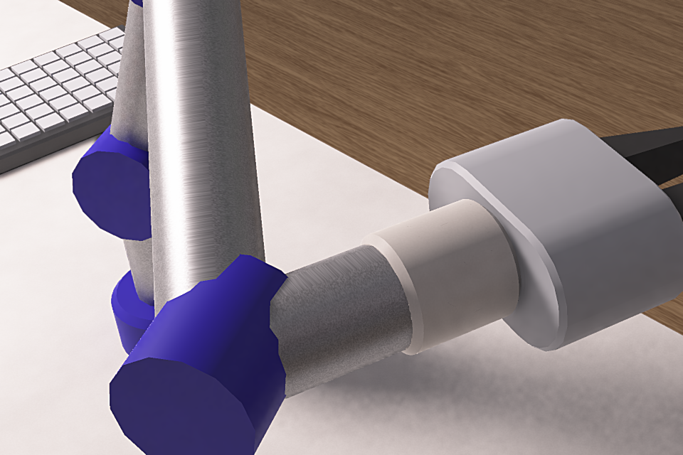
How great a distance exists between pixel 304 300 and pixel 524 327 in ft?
0.310

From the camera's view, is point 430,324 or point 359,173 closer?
point 430,324

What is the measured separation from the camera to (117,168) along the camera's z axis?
0.680 meters

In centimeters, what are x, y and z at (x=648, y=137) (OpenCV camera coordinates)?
(13.0, -3.8, 57.1)

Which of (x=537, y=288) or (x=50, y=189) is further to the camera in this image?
(x=50, y=189)

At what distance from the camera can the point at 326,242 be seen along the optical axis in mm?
836

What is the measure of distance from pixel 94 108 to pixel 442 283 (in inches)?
21.23

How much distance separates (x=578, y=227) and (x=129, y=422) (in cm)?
17.8

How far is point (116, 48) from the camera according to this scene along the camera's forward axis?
1.057m

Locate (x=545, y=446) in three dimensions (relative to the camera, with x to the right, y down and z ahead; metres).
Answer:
(0.101, 0.109, 0.670)

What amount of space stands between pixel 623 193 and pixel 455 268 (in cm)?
7.3

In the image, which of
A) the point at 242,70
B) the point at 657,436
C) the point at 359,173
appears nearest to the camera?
the point at 242,70

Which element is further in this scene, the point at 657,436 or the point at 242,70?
the point at 657,436

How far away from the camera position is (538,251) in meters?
0.495

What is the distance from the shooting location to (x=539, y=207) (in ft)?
1.671

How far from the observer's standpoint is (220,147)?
0.522m

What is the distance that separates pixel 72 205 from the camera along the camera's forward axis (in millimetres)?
906

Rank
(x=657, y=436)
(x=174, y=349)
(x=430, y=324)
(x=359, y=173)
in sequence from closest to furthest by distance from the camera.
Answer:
(x=174, y=349)
(x=430, y=324)
(x=657, y=436)
(x=359, y=173)

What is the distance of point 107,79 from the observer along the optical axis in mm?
1013

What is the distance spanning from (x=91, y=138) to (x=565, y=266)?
1.823 feet

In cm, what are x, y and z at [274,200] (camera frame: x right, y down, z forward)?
(-4.4, -1.7, 88.1)

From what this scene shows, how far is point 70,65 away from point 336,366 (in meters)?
0.619

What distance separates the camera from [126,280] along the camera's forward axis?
76.7 centimetres
